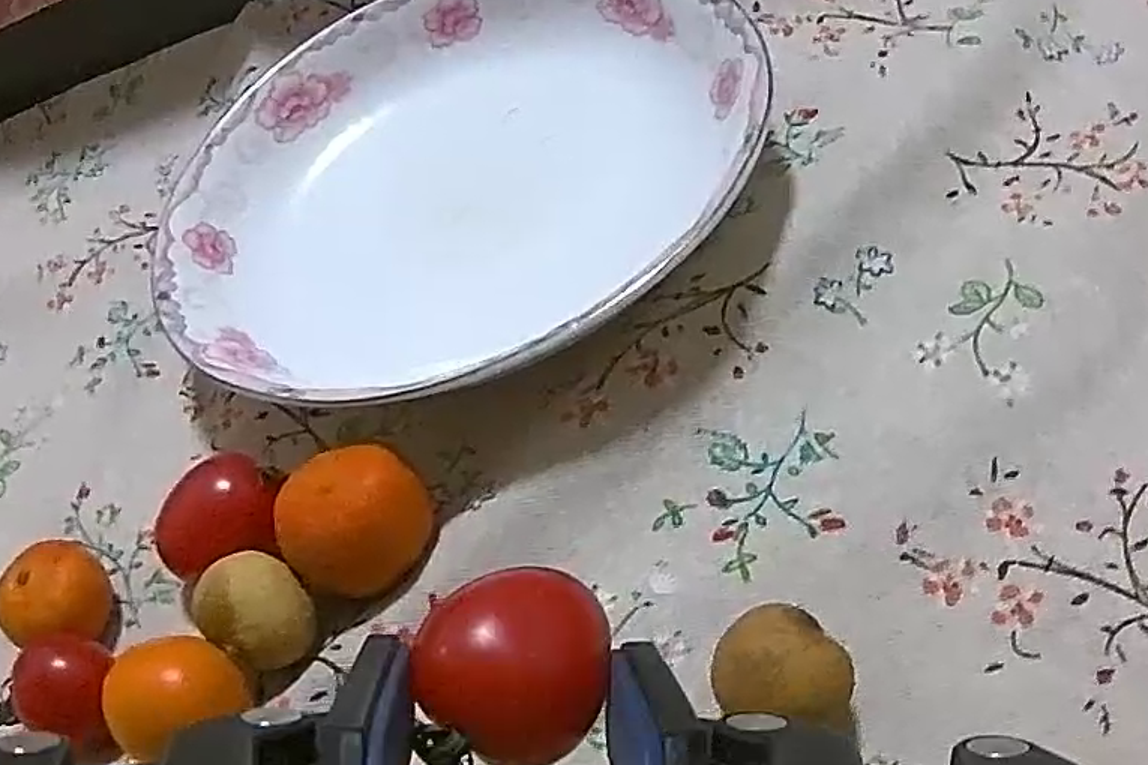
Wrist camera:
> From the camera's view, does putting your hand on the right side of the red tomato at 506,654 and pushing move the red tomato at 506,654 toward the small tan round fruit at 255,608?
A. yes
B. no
A.
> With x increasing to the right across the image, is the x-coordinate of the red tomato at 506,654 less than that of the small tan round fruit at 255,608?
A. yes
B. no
B.
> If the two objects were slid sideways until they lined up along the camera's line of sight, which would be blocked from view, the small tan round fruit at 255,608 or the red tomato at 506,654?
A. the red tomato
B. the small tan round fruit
B.
